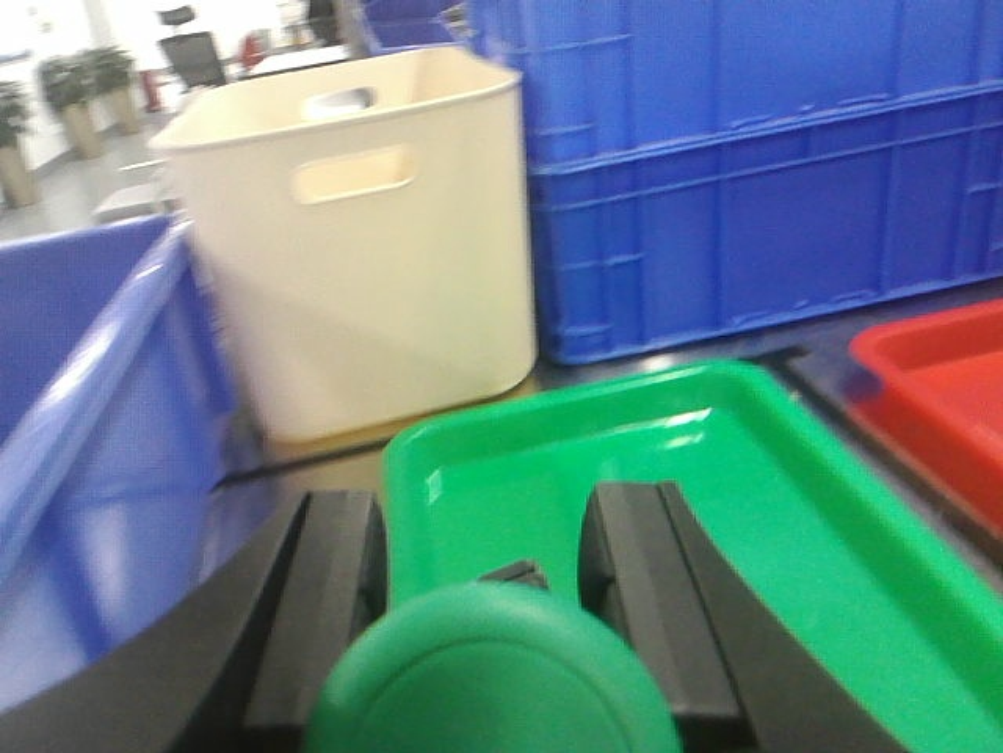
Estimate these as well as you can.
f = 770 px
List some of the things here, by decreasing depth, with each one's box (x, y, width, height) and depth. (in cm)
- blue plastic crate: [530, 88, 473, 274], 59.1 cm
- blue plastic crate: [467, 0, 536, 163], 53.5 cm
- beige plastic bin: [152, 47, 384, 395], 51.2 cm
- red tray: [851, 300, 152, 240], 45.9 cm
- green tray: [386, 362, 617, 391], 39.4 cm
- blue plastic crate: [0, 216, 268, 493], 38.8 cm

